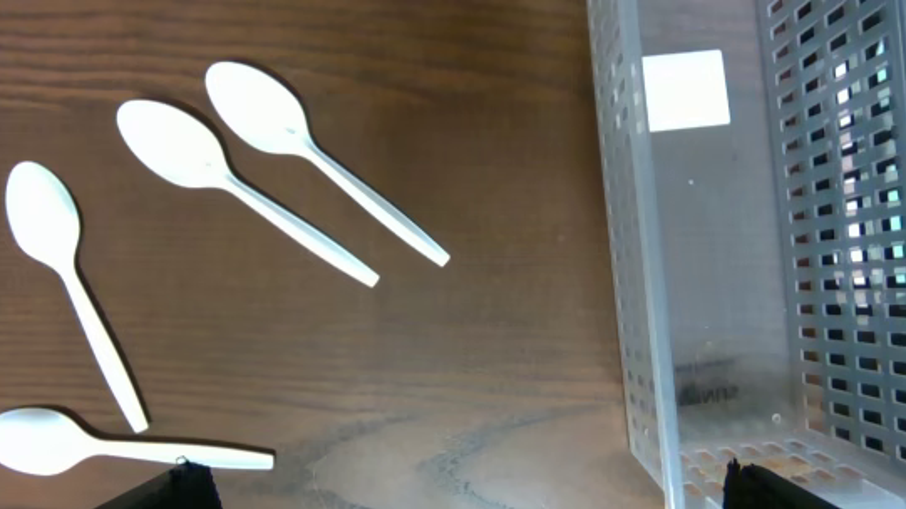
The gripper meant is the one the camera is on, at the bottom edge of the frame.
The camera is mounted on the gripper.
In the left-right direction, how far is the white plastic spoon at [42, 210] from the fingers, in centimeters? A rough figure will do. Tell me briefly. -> Something like 24cm left.
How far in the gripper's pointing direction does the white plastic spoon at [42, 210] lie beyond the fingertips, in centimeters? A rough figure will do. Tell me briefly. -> 23cm.
